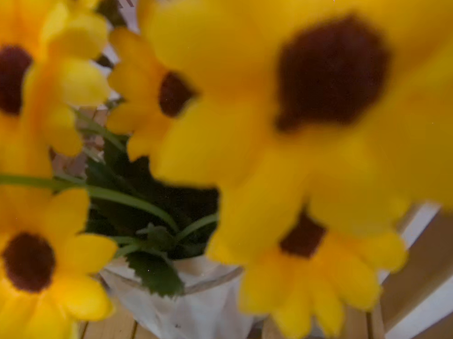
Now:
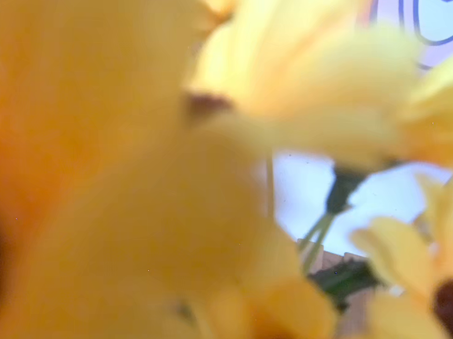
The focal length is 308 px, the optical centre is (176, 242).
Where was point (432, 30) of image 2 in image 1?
out of view
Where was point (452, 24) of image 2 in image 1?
out of view
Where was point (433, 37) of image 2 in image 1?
out of view
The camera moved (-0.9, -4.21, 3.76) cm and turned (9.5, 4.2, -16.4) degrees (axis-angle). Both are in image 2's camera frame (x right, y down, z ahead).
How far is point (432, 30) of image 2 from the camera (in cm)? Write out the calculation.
Same point in image 1: out of view, so can't triangulate
Estimated depth ≈ 33.2 cm
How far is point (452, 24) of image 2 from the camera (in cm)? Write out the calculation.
Same point in image 1: out of view, so can't triangulate
Estimated depth ≈ 32.4 cm
